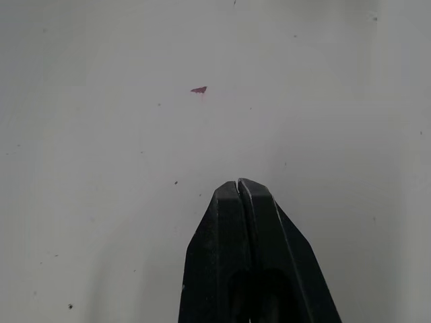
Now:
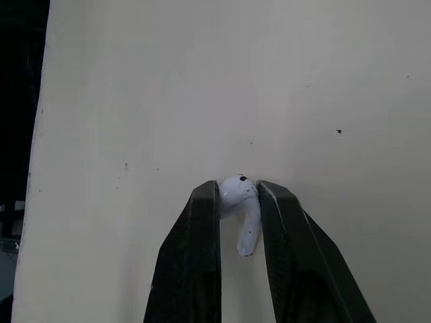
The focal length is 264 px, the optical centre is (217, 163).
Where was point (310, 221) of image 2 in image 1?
on the gripper
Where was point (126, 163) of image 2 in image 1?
out of view
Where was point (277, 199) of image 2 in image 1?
on the gripper
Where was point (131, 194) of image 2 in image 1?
out of view
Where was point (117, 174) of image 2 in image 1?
out of view
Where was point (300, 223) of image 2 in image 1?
on the gripper
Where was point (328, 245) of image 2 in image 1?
on the gripper
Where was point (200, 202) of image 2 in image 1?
on the gripper
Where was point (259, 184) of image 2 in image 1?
on the gripper
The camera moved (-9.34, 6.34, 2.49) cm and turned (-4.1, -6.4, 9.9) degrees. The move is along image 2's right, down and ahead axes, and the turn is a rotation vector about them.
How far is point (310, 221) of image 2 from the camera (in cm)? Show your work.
Same point in image 1: it moves with the camera, so can't triangulate
Depth ≈ 7.3 cm
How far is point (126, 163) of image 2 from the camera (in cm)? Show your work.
Same point in image 1: out of view, so can't triangulate
Depth ≈ 11.7 cm
